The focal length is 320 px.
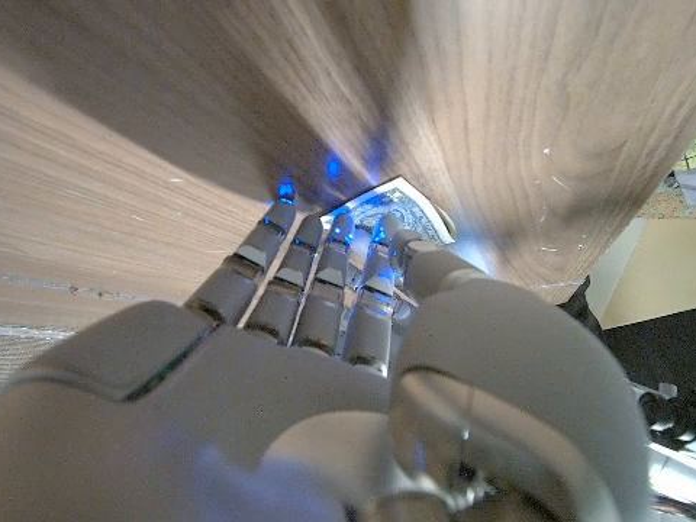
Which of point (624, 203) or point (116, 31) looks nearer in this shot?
point (116, 31)

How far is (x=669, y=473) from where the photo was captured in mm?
186

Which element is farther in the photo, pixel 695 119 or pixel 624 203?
pixel 624 203

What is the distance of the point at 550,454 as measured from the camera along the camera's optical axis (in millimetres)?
49

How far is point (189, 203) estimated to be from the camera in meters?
0.175

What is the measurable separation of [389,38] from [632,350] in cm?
198.3

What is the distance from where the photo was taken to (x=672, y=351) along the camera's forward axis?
1453 millimetres

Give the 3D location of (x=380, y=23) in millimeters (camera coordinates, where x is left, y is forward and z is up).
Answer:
(-9, 94, 61)

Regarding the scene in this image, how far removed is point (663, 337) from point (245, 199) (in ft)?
6.591

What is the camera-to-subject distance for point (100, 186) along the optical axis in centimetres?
15.4

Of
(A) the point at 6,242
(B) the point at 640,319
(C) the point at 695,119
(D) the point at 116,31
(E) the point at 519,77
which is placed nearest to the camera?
(D) the point at 116,31

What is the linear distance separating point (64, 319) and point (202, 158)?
0.445 meters

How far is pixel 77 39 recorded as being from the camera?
0.296 feet

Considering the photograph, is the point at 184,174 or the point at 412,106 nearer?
the point at 412,106

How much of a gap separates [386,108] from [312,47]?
35 millimetres

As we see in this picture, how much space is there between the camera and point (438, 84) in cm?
11.5

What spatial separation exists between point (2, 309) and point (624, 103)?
22.07 inches

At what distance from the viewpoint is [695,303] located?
1.557m

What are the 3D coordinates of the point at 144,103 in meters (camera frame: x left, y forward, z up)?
(0.070, 0.111, 0.050)

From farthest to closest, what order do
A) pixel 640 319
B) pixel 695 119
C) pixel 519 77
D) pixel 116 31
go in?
pixel 640 319, pixel 695 119, pixel 519 77, pixel 116 31

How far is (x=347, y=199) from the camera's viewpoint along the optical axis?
18.4cm

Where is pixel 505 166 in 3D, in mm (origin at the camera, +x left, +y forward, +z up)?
(-78, 165, 43)

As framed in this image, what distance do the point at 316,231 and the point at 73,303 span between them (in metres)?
0.359
